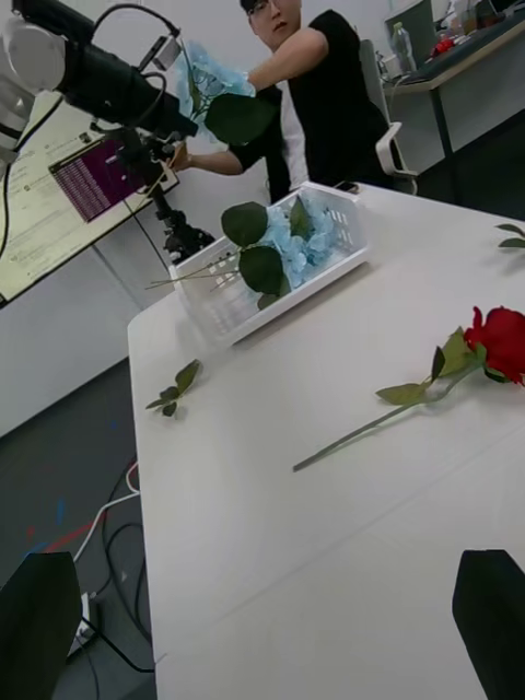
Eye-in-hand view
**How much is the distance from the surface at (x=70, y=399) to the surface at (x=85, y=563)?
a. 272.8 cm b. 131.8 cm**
b

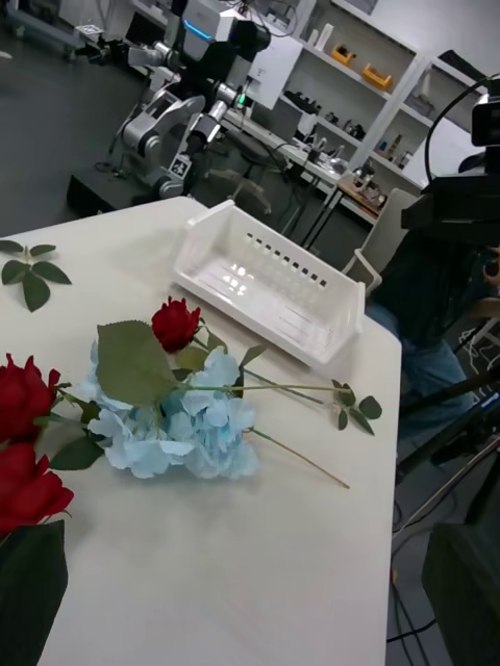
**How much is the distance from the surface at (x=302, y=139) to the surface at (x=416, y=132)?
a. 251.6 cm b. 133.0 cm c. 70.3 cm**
a

